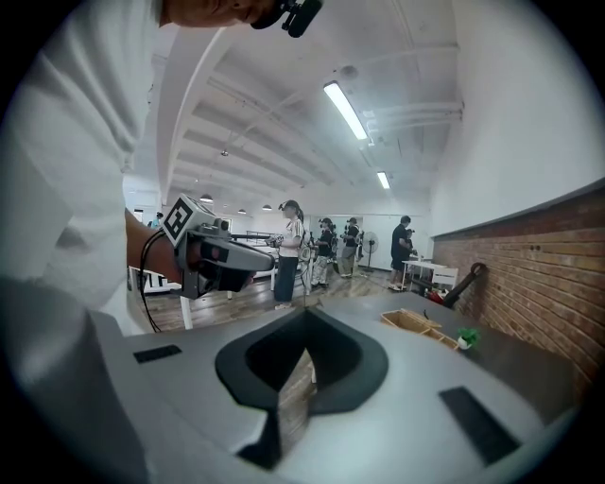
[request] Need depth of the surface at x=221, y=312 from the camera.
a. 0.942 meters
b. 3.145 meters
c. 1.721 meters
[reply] c. 1.721 meters
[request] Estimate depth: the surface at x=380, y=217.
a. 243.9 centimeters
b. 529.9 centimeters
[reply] b. 529.9 centimeters
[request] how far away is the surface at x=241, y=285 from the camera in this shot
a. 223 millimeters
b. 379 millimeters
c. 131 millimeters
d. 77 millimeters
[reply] a. 223 millimeters
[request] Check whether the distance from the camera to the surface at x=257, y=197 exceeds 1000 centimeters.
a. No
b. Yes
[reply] a. No
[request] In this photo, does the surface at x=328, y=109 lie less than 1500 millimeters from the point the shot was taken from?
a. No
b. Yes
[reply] a. No
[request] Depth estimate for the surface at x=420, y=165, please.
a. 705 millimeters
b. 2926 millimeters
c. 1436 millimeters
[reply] b. 2926 millimeters
